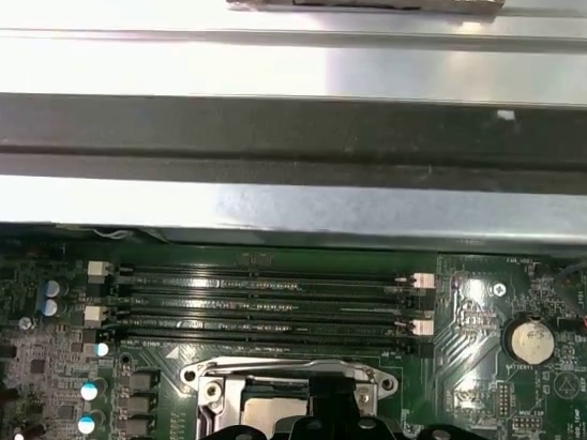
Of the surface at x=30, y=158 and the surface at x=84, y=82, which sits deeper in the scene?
surface at x=84, y=82

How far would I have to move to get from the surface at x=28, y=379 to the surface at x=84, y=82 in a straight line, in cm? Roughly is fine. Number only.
16

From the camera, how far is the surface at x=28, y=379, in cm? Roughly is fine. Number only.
20

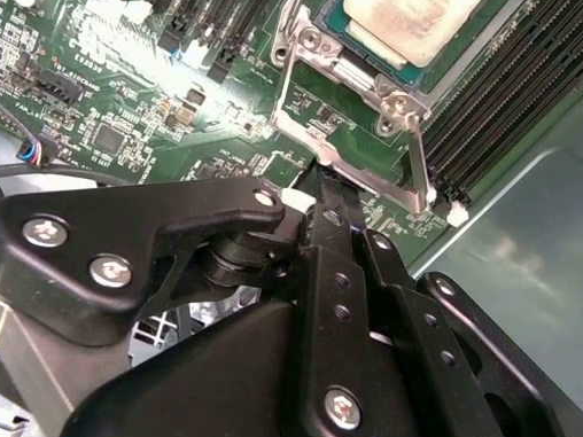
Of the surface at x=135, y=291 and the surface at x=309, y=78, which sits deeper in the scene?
surface at x=309, y=78

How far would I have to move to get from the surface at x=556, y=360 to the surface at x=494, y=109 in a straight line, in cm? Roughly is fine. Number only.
11

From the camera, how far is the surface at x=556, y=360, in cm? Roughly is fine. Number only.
15

